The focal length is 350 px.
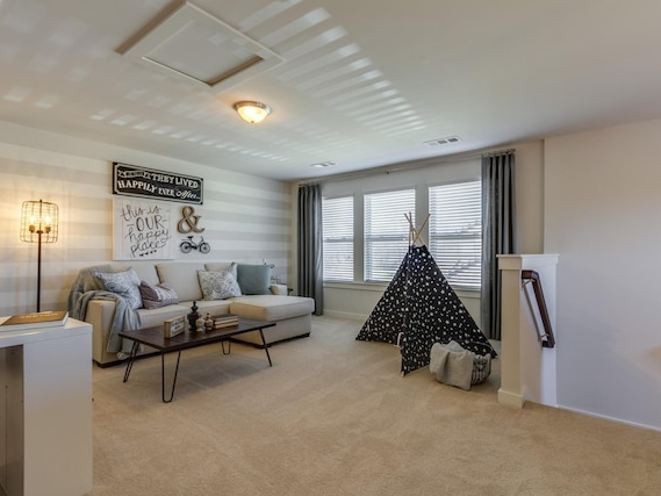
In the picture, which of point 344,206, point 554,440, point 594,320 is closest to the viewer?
point 554,440

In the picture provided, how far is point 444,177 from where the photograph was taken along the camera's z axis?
15.2 ft

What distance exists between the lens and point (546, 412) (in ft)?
7.48

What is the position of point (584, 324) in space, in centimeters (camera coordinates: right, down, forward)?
(270, 81, 354)

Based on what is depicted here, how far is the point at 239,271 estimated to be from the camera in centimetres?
508

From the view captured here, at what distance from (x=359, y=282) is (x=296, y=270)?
1.31m

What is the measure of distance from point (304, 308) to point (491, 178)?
279cm

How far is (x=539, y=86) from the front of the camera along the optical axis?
8.49ft

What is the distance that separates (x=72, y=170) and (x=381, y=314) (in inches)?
151

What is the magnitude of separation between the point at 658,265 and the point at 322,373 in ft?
11.0

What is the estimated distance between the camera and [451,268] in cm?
457

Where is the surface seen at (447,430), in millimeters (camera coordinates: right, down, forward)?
(726, 1123, 2101)

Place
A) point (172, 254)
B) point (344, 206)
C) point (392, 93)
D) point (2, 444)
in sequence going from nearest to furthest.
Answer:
point (2, 444) < point (392, 93) < point (172, 254) < point (344, 206)

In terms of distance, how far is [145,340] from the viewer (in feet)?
8.80

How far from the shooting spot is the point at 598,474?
1639mm

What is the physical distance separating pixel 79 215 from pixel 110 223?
1.03 feet

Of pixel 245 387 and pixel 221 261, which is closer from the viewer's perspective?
pixel 245 387

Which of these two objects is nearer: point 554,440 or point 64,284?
point 554,440

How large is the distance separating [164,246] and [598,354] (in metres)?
5.23

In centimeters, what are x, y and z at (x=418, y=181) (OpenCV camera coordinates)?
(126, -94, 486)

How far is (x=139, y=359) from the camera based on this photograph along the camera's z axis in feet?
11.7

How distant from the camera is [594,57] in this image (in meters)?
2.18
